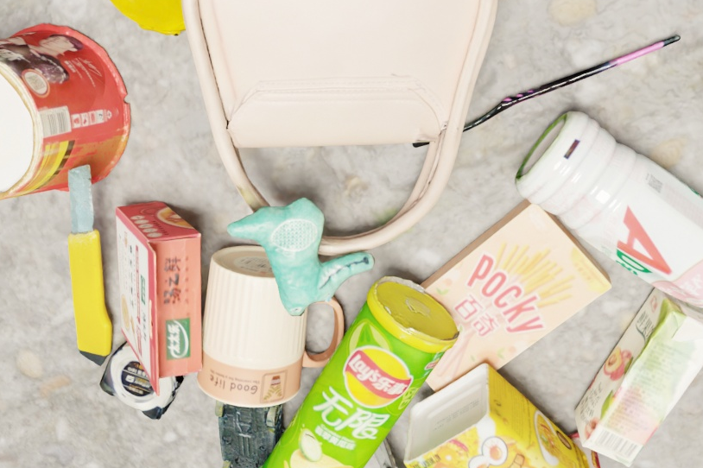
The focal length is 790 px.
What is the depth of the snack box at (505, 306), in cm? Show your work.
Edges: (426, 384), (588, 252)
True span ≈ 15.7 cm
Apparent span = √((588 - 426)² + (384 - 252)²) = 209 px
Distance from the camera = focal length × true span / apparent span = 790 × 15.7 / 209 = 59.3 cm
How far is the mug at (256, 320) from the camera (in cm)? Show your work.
Edges: (257, 246), (257, 407)
True span ≈ 12.8 cm
Apparent span = 407 - 246 = 161 px
Distance from the camera = focal length × true span / apparent span = 790 × 12.8 / 161 = 62.8 cm
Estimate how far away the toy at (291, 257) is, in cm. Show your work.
Edges: (259, 207), (328, 301)
True span ≈ 8.2 cm
Apparent span = √((328 - 259)² + (301 - 207)²) = 117 px
Distance from the camera = focal length × true span / apparent span = 790 × 8.2 / 117 = 55.4 cm
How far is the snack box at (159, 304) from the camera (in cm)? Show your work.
Edges: (149, 202), (155, 385)
True span ≈ 14.3 cm
Apparent span = √((155 - 149)² + (385 - 202)²) = 183 px
Distance from the camera = focal length × true span / apparent span = 790 × 14.3 / 183 = 61.7 cm
